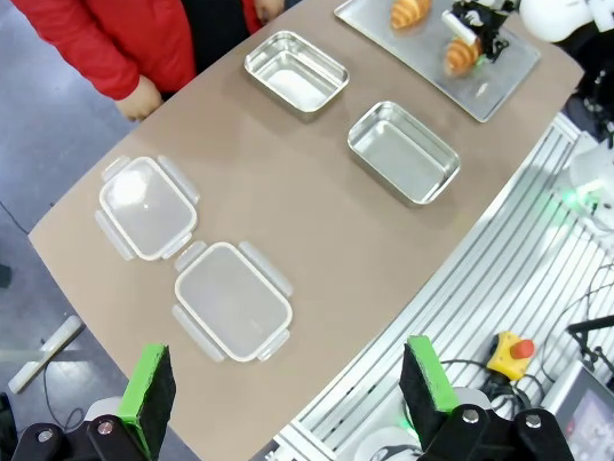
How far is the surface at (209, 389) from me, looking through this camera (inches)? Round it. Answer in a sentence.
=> Relative to the camera, the surface at (209, 389) sits at a depth of 25 inches.
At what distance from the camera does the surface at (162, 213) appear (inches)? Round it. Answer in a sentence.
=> In this image, the depth of the surface at (162, 213) is roughly 28 inches.
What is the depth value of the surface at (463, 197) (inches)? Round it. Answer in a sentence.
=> The z-distance from the camera to the surface at (463, 197) is 29 inches.
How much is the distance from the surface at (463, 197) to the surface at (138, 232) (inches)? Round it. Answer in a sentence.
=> The surface at (463, 197) and the surface at (138, 232) are 23 inches apart.
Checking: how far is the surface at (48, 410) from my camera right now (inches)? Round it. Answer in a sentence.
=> The scene depth at the surface at (48, 410) is 56 inches.
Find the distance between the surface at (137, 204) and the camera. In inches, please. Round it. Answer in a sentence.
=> In this image, the depth of the surface at (137, 204) is roughly 28 inches.
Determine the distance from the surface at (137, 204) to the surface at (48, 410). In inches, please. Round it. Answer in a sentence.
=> distance from the surface at (137, 204) to the surface at (48, 410) is roughly 53 inches
